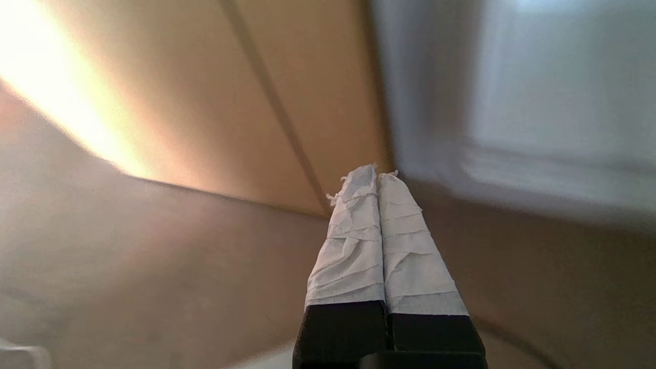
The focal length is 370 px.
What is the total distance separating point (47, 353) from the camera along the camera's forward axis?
0.804m

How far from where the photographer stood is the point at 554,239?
2.320 ft

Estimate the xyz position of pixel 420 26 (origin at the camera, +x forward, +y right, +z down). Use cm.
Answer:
(49.7, 12.7, -21.6)

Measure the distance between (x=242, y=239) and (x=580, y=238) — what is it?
732mm

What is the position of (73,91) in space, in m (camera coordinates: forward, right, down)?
(0.745, -0.510, -0.186)

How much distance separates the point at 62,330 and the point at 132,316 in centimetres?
16.2

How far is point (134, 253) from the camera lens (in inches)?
37.09

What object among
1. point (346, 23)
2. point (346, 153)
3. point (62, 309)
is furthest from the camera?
point (62, 309)

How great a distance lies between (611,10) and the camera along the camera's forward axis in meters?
0.907

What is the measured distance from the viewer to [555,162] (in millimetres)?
723

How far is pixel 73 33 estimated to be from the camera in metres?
0.582

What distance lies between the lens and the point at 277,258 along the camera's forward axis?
0.833 m

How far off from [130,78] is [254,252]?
0.440 metres

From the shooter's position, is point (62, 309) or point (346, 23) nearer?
point (346, 23)

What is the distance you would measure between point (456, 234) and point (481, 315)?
0.172m

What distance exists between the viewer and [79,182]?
44.28 inches

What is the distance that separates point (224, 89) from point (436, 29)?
0.322m

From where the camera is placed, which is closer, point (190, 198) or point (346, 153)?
point (346, 153)

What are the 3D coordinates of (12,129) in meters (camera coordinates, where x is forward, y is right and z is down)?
(1.370, -1.163, -0.202)

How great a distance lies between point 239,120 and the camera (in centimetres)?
62.7

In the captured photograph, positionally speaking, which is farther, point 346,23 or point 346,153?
point 346,153

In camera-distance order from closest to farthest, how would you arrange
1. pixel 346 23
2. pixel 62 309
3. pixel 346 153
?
pixel 346 23, pixel 346 153, pixel 62 309

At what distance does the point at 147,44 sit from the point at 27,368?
76.8 cm
